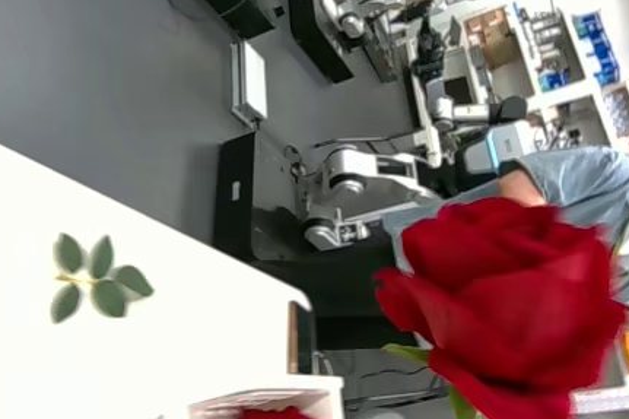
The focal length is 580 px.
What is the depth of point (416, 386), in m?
3.68
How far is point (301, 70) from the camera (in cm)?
375.6
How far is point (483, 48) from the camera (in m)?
6.17
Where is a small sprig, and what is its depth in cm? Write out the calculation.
Position in the image: (111, 291)
Endpoints: (101, 312), (105, 236)
Apparent span = sqrt((105 - 101)**2 + (312 - 236)**2) = 76 px
Actual span ~ 8.4 cm
Depth = focal length * actual span / apparent span = 580 * 8.4 / 76 = 64.1 cm
